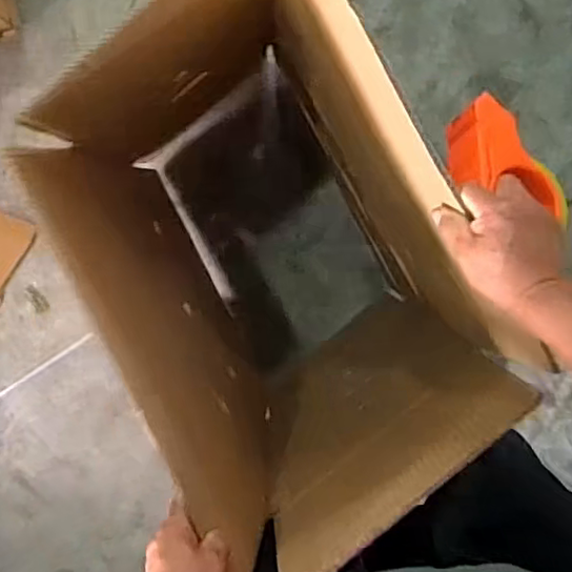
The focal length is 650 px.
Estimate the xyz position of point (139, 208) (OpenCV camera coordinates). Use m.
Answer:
(-0.238, -0.125, 1.028)

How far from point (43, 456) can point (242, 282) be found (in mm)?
572

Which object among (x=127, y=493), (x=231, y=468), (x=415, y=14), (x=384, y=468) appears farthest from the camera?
(x=127, y=493)

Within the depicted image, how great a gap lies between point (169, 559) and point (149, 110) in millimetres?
668

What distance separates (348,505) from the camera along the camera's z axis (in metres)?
0.714

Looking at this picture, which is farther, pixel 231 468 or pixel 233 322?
pixel 233 322

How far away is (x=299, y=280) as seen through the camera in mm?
1370

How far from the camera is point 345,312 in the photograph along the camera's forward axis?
135.9 centimetres

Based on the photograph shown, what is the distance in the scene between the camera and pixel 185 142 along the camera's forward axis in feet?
4.216

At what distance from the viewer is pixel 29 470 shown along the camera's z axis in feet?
4.615

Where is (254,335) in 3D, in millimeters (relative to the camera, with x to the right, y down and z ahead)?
(-67, 103, 1375)

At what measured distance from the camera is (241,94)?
1268mm

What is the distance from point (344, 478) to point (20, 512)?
96.3cm

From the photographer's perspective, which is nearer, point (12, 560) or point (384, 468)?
point (384, 468)

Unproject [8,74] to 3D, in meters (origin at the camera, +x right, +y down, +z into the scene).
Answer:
(-0.579, -0.442, 1.289)

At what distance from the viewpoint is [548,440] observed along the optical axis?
144.3cm

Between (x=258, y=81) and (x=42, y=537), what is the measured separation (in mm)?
1091

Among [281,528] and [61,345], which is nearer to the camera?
[281,528]

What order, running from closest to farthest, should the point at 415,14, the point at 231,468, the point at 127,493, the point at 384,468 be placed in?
the point at 384,468
the point at 231,468
the point at 415,14
the point at 127,493

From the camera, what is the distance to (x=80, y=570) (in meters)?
1.463

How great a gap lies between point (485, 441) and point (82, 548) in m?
1.127

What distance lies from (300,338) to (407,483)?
0.722 meters

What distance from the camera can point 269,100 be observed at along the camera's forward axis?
128.0cm
